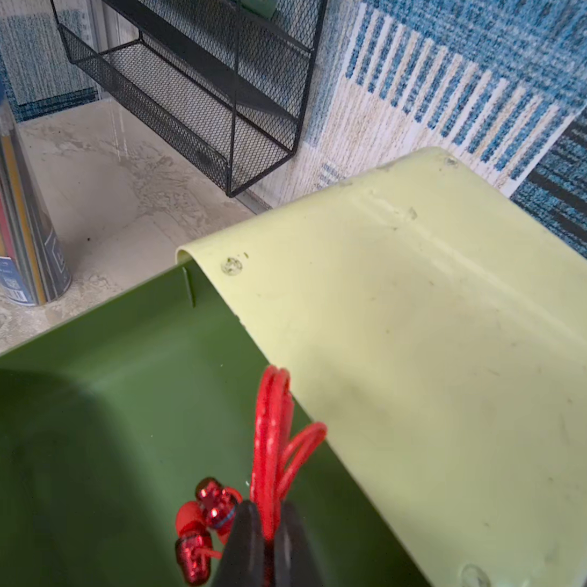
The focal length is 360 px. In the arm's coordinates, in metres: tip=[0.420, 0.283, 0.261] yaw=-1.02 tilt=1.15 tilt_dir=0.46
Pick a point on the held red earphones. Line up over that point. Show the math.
Held red earphones: pixel (274, 425)
Where the gripper would land: (269, 525)
Offset right in the image ≈ -0.004 m
Offset up in the image ≈ 0.015 m
Image right, in the arm's axes = (cos(yaw), sin(yaw)) = (cos(-1.02), sin(-1.02)) = (0.523, -0.852)
Image up, in the arm's axes = (-sin(yaw), cos(yaw)) = (0.852, 0.523)
Move = offset right × image right + offset up × image up = -0.004 × (0.523, -0.852) + 0.015 × (0.852, 0.523) = (0.011, 0.011) m
New position = tip + move = (0.420, 0.283) + (0.011, 0.011) = (0.431, 0.294) m
Length of the move = √(0.011² + 0.011²) = 0.016 m
Lined up before moving (within 0.02 m)? 0.016 < 0.02, so yes
